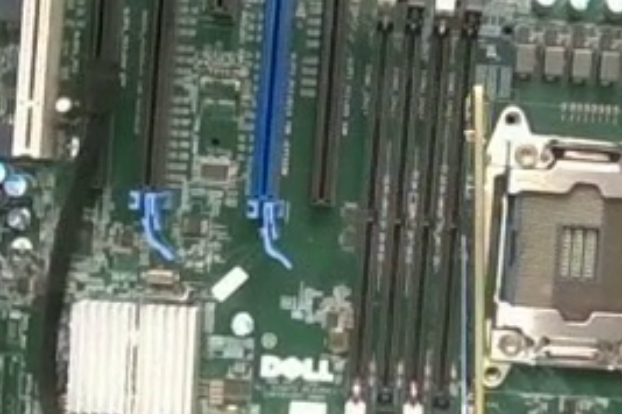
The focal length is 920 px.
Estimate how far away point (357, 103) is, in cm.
33.5
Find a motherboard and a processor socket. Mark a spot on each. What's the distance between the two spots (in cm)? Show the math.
Motherboard: at (338, 29), depth ≈ 33.1 cm
Processor socket: at (588, 210), depth ≈ 33.9 cm
Gap in the image plane ≈ 11.2 cm
Depth gap = 33.9 - 33.1 = 0.8 cm
Distance = sqrt(gap in the image plane^2 + depth gap^2) = sqrt(11.2^2 + 0.8^2) = 11.2 cm
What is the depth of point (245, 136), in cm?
33.3
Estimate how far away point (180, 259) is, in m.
0.33
